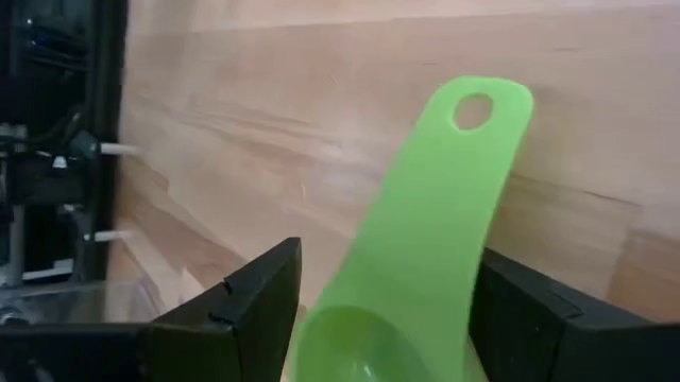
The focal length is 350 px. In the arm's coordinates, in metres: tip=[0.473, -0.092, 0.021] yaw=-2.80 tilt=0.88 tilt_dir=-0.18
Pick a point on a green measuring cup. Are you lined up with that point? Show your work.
Green measuring cup: pixel (409, 291)
Spot straight below the gripper: (423, 244)
Offset right in the picture: about 0.018 m (measured in the arm's xy plane; from this camera angle, the point appears left of the landing spot)
Offset up in the picture: about -0.009 m
Picture right, in the arm's axes = (cos(yaw), sin(yaw)) = (cos(-2.80), sin(-2.80)) = (-0.942, -0.335)
Picture up, in the arm's axes = (-sin(yaw), cos(yaw)) = (0.335, -0.942)
Move = offset right * picture right + offset up * picture up = 0.018 * (-0.942, -0.335) + (-0.009) * (0.335, -0.942) = (-0.020, 0.002) m
New position = tip + move = (0.473, -0.092) + (-0.020, 0.002) = (0.453, -0.090) m
Distance to move = sqrt((-0.020)^2 + 0.002^2) = 0.02010 m
Lined up (within 0.02 m)? 0.02010 >= 0.02, so no
